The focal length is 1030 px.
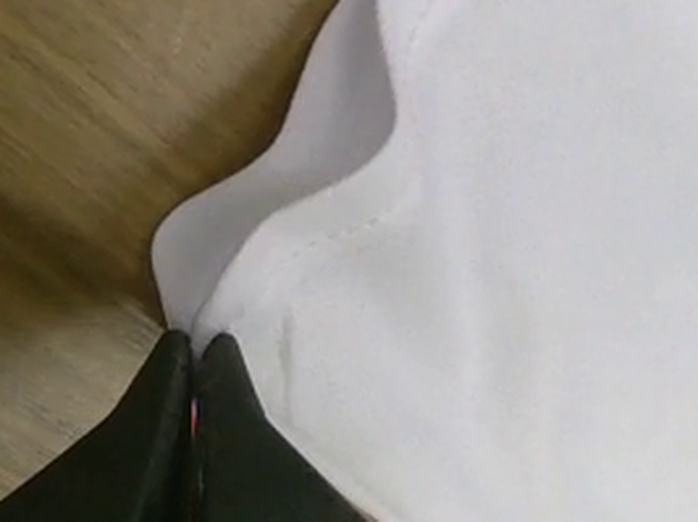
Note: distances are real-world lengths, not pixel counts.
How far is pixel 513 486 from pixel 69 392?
0.298 ft

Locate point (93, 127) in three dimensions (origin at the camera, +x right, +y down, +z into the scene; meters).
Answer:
(-0.037, -0.020, 0.147)

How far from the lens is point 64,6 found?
13.9 centimetres

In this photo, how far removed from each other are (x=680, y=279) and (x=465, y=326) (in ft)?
0.160

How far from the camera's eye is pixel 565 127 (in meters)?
0.182

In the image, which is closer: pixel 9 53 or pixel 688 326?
pixel 9 53

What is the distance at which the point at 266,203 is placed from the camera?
6.25 inches

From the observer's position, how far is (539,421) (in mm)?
202

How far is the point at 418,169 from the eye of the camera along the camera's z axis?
0.170m

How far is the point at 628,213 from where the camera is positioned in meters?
0.195

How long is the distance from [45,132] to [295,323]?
52 millimetres

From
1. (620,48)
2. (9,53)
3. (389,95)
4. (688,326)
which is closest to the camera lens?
(9,53)

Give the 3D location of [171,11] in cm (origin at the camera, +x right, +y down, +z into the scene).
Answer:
(-2.6, -3.6, 14.6)

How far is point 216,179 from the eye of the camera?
0.518 feet

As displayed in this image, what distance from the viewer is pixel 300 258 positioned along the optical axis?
16.6 centimetres

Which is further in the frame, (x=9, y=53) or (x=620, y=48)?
(x=620, y=48)

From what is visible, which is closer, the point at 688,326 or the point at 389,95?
the point at 389,95

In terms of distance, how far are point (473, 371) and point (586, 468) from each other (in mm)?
40

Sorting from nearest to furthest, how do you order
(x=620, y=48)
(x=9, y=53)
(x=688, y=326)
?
1. (x=9, y=53)
2. (x=620, y=48)
3. (x=688, y=326)

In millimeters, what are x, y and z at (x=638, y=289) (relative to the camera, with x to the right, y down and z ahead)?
(55, 5, 203)

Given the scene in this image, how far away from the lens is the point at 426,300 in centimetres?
18.0
